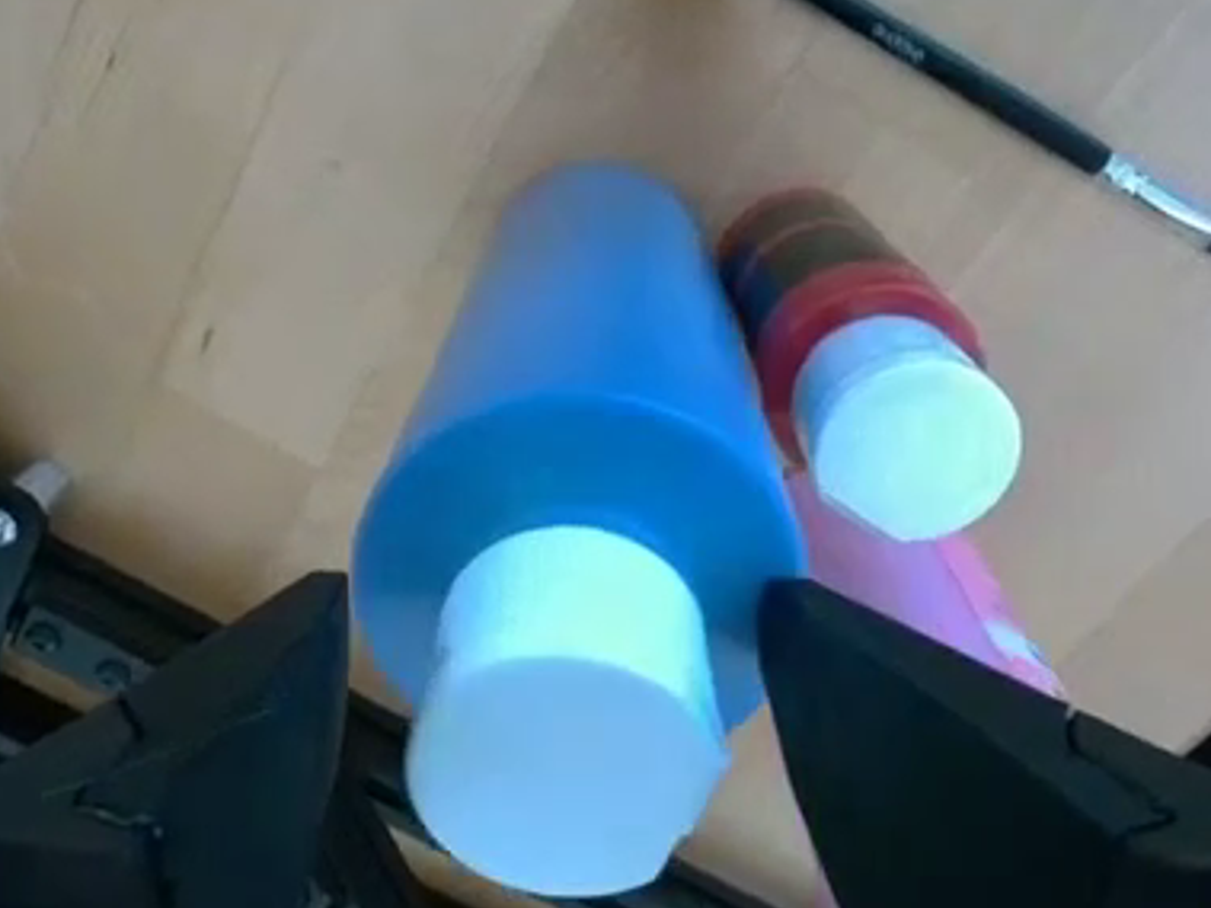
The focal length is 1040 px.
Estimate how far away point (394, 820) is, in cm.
28.4
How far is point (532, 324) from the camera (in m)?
0.124
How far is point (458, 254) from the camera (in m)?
0.237
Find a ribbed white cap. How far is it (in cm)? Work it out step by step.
Position in the image: (567, 743)
Opposite edges: (532, 889), (624, 537)
Size in pixels = √((624 - 532)² + (889 - 537)²) = 364 px
True size ≈ 3.3 cm
Distance from the camera = focal length × true size / size in pixels = 1040 × 3.3 / 364 = 9.4 cm
